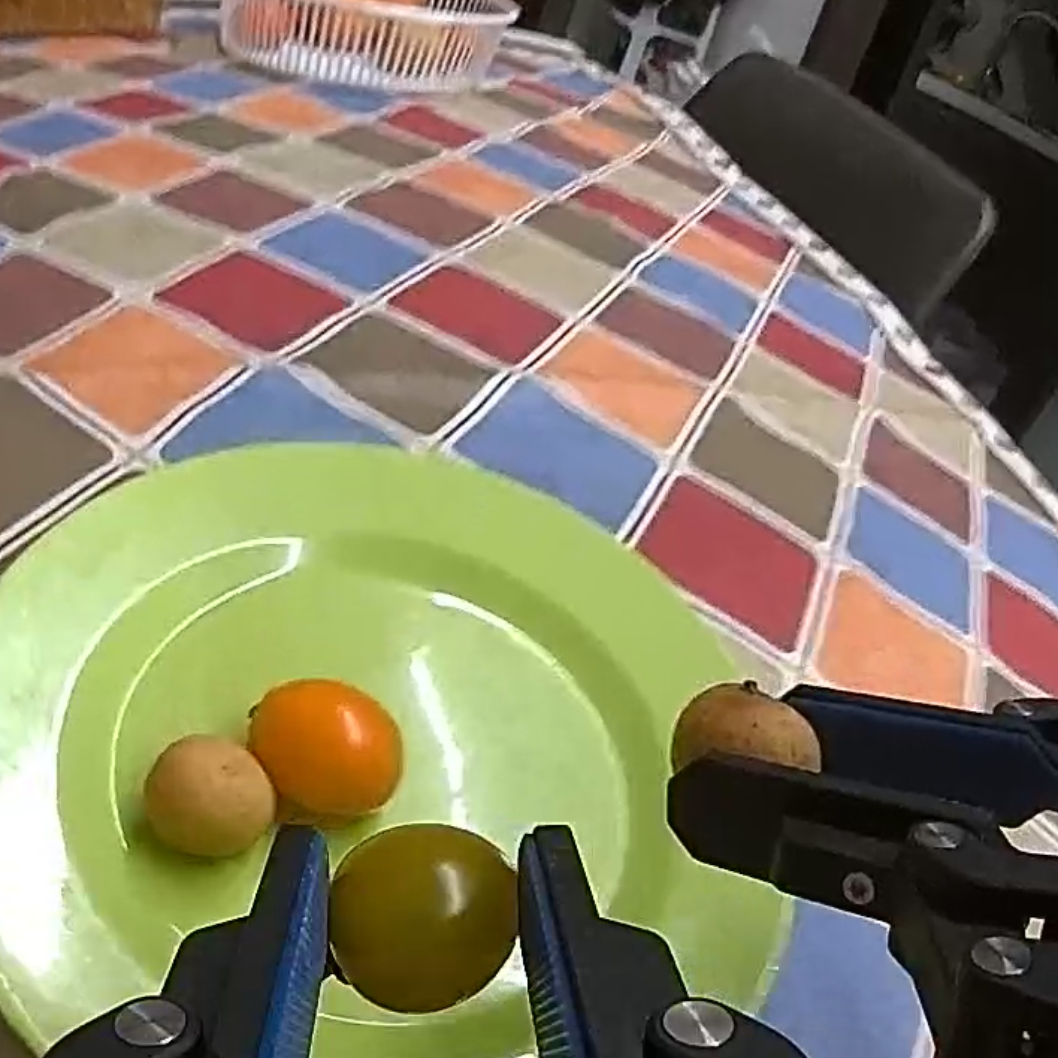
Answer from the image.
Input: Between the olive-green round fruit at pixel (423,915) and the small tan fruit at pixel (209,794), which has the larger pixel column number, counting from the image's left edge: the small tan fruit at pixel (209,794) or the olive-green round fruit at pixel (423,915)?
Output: The olive-green round fruit
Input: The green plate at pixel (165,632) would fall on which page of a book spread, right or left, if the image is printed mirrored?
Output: Right
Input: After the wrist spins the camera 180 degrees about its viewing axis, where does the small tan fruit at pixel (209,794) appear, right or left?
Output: Right
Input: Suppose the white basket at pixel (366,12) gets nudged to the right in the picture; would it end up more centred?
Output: Yes
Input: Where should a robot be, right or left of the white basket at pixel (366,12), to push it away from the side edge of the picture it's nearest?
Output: Left
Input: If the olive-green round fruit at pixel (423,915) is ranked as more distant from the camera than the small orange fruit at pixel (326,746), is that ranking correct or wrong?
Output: Wrong
